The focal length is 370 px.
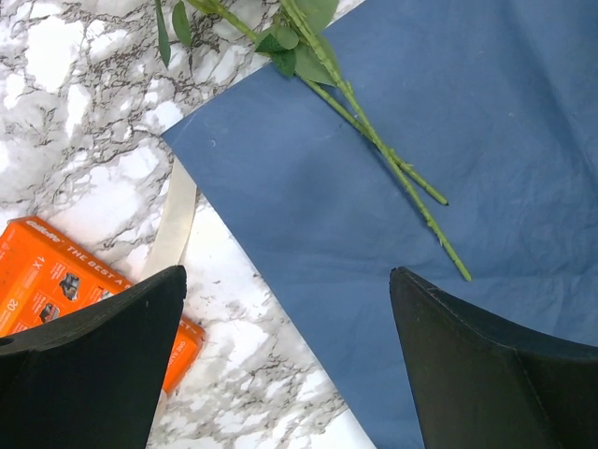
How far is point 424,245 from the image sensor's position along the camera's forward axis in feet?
0.99

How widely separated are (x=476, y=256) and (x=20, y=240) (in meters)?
0.36

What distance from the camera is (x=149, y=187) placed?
29.7cm

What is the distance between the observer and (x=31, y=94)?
11.20 inches

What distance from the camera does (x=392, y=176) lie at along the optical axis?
0.29 m

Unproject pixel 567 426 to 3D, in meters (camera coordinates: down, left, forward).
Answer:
(0.030, -0.041, 0.056)

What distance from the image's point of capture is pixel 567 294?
0.31 meters

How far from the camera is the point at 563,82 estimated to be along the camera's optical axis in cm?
27.6

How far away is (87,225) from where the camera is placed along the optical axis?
30.4 centimetres

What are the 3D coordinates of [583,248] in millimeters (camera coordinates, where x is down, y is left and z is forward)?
(16, -234, 300)

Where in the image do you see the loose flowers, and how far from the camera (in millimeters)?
(313, 64), 268 millimeters

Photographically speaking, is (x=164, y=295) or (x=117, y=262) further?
(x=117, y=262)

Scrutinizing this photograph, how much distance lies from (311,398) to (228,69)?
288 millimetres

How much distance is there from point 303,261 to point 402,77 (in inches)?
6.42

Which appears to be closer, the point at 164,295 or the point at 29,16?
the point at 164,295

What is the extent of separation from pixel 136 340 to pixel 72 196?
24.6 cm

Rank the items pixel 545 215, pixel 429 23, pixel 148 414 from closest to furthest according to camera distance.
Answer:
1. pixel 148 414
2. pixel 429 23
3. pixel 545 215

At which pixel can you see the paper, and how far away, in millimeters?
[486,112], 281 millimeters

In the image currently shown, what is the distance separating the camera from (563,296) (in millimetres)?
309
